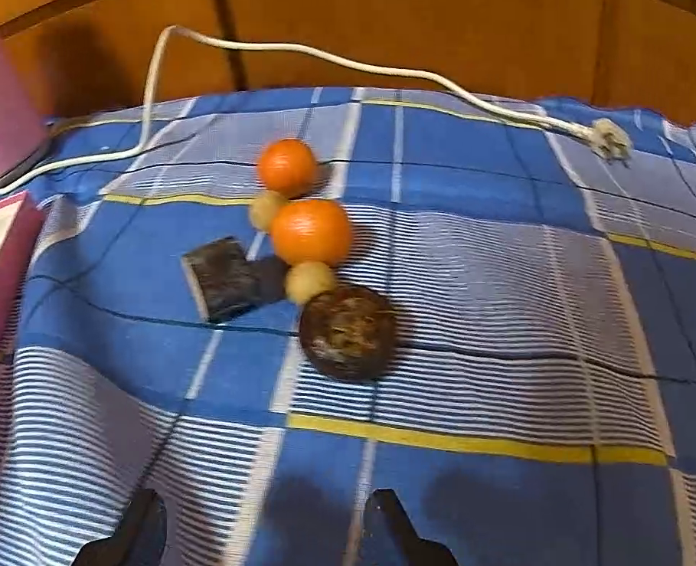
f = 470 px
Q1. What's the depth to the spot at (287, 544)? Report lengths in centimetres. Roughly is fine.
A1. 14 centimetres

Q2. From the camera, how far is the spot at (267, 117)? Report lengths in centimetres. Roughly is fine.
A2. 40 centimetres

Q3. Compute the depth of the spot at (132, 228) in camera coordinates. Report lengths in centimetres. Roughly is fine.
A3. 28 centimetres

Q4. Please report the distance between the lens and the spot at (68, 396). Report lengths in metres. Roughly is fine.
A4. 0.16 metres

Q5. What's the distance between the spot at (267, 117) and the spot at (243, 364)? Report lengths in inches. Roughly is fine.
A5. 11 inches

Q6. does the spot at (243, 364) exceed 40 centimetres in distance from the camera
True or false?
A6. False

